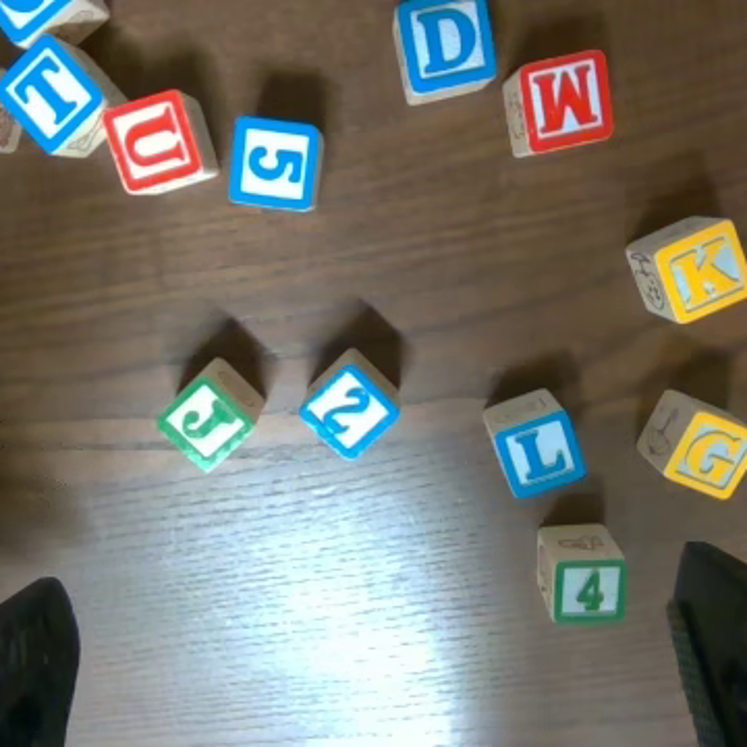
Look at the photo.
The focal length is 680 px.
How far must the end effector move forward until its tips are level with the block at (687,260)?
6.7 inches.
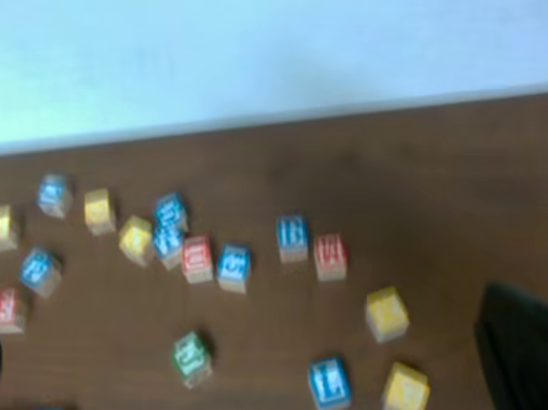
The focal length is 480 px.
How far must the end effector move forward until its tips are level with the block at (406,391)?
8.9 inches.
